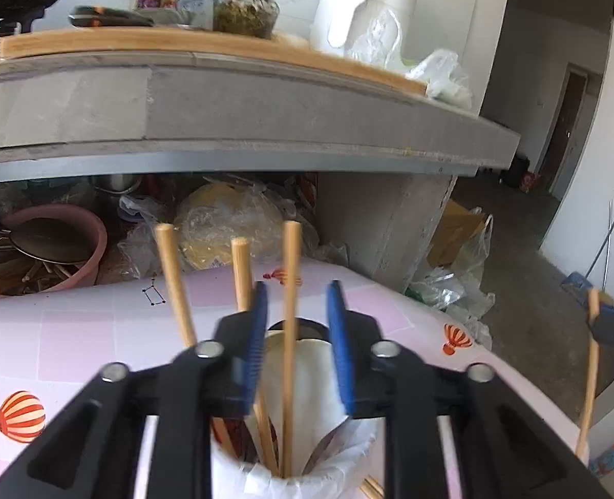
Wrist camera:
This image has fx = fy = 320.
1. depth from camera for the point at (517, 350)
In centimetres, please. Roughly is fine.
114 cm
2. Determine whether the pink table at (56, 349) is positioned at a distance of less than 40 cm from the camera. Yes or no?
Yes
3. which of the cutting board at (173, 41) and the grey concrete counter at (245, 113) does the camera see from farther away
The grey concrete counter
4. The white appliance at (368, 0) — depth? In centimetres, please. Roughly is fine.
47 cm
